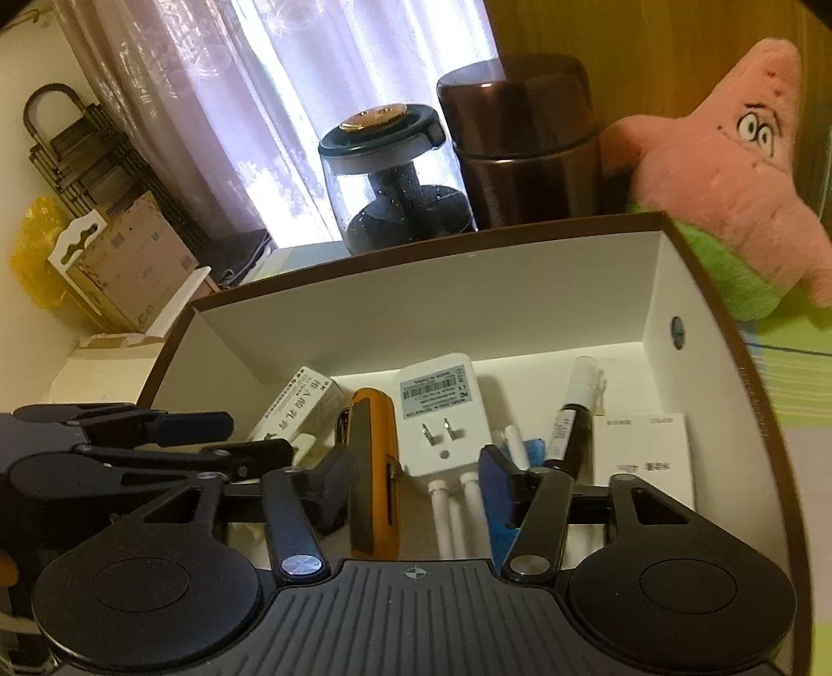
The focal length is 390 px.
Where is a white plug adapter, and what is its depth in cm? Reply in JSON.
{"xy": [443, 430], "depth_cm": 23.1}
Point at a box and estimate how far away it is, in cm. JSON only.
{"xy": [137, 263], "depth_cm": 116.7}
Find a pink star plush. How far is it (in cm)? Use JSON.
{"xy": [715, 167], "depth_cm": 18.0}
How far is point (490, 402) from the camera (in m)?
0.277
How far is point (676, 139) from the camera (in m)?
0.205
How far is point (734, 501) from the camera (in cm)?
12.5
